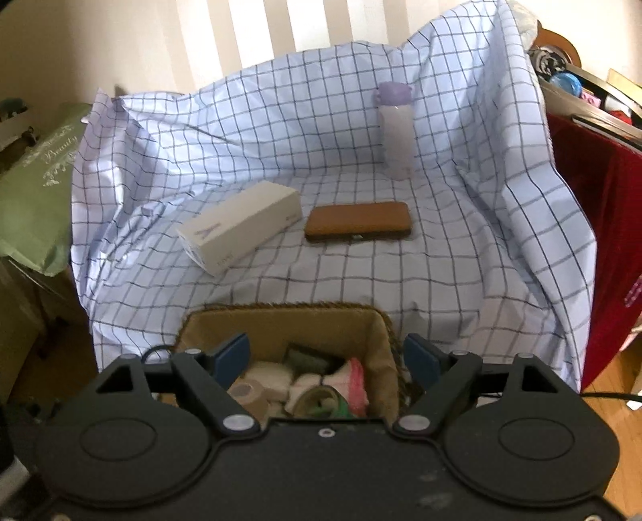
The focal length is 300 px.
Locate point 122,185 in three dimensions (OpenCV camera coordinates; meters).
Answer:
(-0.408, -0.158, 0.471)

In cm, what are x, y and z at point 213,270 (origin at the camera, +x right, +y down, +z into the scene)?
(-16.0, 0.7, 38.9)

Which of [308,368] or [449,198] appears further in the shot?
[449,198]

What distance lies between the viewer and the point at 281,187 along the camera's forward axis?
18.43 inches

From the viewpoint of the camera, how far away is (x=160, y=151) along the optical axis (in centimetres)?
58.3

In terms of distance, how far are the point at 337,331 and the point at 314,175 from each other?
397mm

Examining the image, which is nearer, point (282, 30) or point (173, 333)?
point (173, 333)

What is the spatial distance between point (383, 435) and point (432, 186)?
49.8 centimetres

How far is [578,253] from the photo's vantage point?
0.796 ft

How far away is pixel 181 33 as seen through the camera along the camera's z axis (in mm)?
475

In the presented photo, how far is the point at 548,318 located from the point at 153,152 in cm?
80.6

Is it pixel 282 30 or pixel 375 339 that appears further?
pixel 282 30

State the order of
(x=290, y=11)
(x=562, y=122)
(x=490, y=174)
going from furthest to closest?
(x=290, y=11), (x=490, y=174), (x=562, y=122)

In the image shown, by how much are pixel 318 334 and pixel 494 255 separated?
8.81 inches

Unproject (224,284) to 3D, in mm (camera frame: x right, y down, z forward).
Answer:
(-138, 25, 377)

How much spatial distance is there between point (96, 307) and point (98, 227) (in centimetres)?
14.9

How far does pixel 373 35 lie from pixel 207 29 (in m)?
0.375

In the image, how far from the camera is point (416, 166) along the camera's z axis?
0.568m

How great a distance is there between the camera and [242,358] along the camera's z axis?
118 mm

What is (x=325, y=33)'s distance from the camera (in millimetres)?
501

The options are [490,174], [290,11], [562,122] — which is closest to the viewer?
[562,122]

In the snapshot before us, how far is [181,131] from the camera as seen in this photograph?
557 millimetres

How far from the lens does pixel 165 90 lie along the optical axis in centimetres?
55.9
